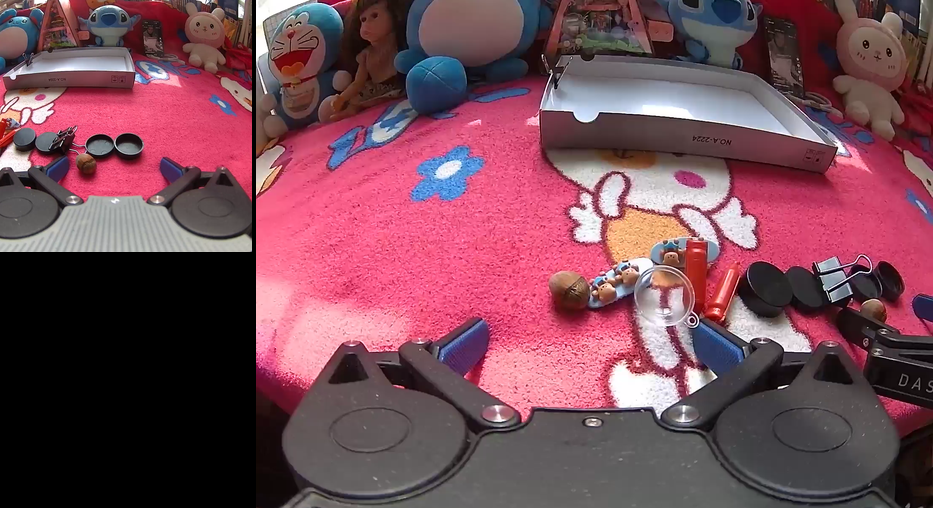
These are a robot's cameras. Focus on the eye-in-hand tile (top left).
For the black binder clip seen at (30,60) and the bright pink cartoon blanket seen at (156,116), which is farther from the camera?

The black binder clip

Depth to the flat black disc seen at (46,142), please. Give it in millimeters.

156 mm

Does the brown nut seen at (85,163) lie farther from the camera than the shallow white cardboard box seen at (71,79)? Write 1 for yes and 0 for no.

0

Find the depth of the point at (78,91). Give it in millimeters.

260 mm

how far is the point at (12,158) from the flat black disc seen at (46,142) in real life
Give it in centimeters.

5.1 cm

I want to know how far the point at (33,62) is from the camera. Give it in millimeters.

357 mm

